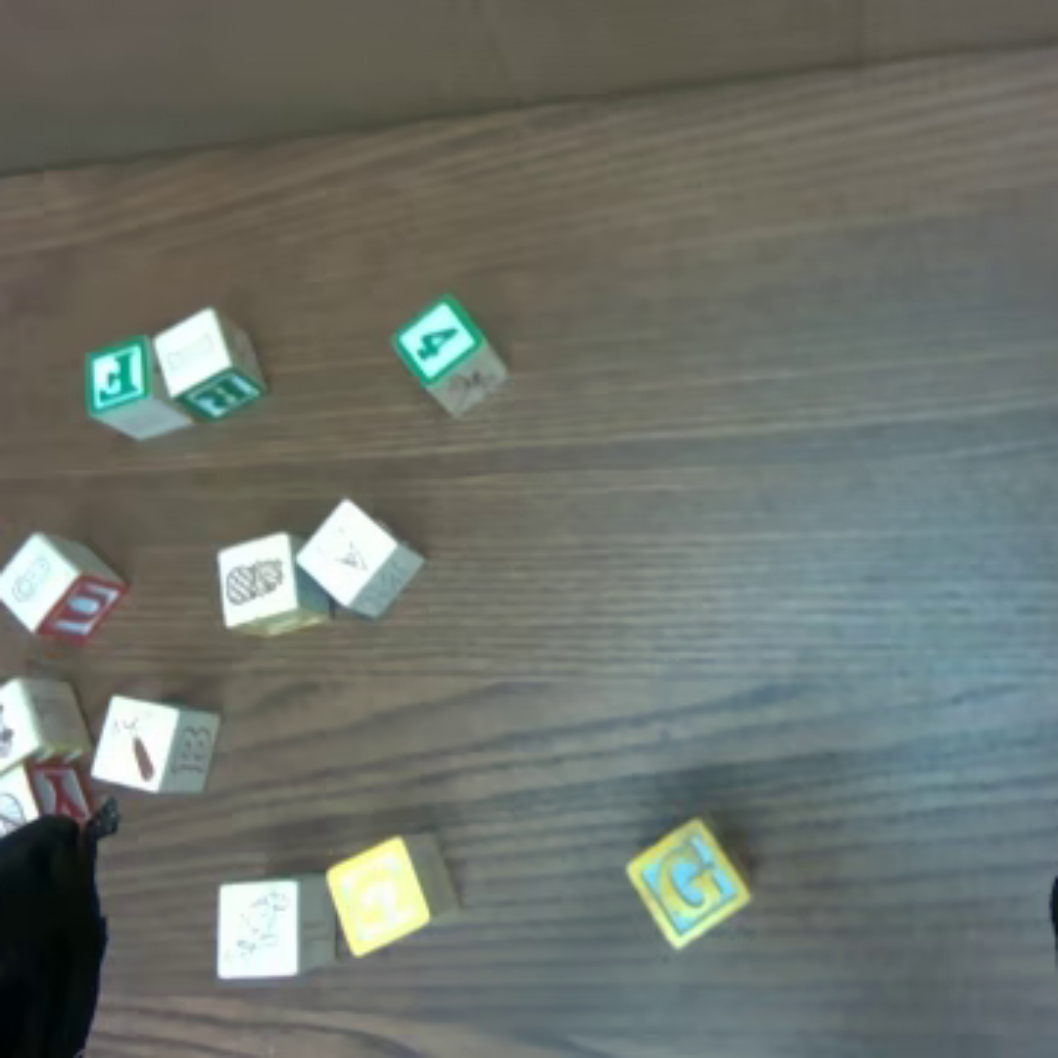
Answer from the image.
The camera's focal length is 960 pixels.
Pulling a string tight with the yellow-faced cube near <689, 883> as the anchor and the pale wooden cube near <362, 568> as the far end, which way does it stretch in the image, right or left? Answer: Left.
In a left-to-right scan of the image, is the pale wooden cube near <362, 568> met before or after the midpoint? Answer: Before.
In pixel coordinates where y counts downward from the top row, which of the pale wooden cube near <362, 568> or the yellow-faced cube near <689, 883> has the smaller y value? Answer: The pale wooden cube.
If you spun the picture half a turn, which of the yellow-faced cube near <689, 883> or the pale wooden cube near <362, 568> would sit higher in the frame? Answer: The yellow-faced cube.
